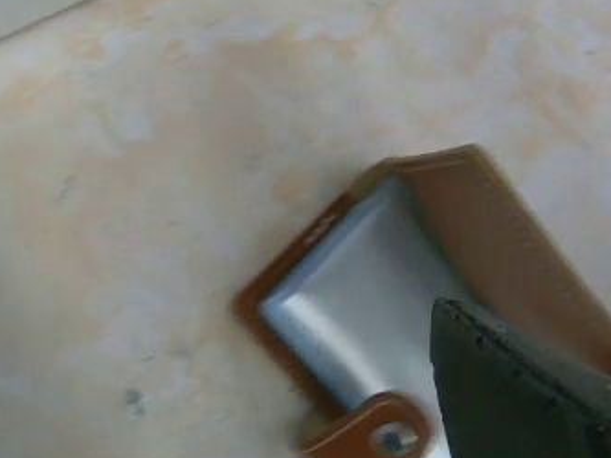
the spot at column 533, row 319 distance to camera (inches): 8.1
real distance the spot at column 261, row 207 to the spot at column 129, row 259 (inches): 1.9
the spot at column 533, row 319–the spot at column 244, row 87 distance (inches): 4.6
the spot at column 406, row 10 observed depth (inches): 11.9
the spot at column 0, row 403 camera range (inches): 7.9
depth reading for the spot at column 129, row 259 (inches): 8.9
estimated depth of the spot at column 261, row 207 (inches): 9.9
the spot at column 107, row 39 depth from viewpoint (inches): 9.6
